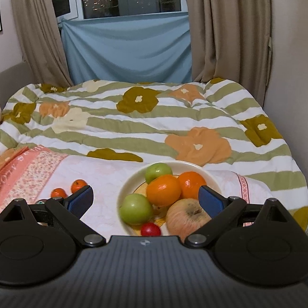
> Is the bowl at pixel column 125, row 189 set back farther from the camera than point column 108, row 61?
No
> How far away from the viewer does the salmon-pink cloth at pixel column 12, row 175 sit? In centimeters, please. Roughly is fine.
39
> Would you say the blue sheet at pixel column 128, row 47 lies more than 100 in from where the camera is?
No
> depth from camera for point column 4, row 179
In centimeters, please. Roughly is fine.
37
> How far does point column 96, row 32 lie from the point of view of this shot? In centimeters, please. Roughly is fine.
120
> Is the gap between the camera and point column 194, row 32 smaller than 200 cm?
Yes
